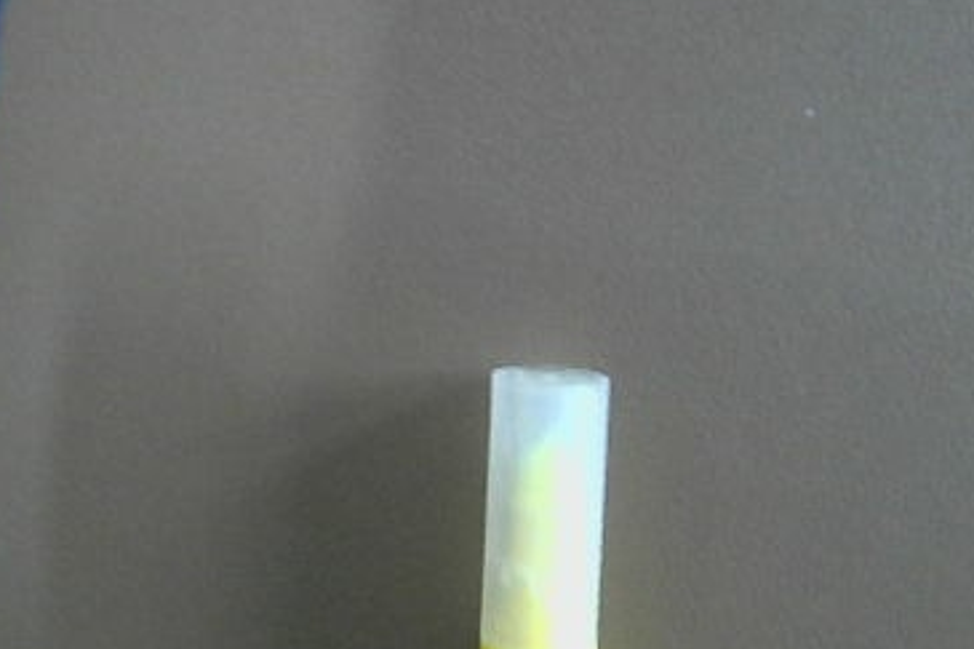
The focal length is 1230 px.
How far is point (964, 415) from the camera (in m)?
0.175
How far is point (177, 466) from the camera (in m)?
0.172
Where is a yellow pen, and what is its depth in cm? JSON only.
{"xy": [537, 634], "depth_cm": 16.3}
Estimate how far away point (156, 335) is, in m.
0.172
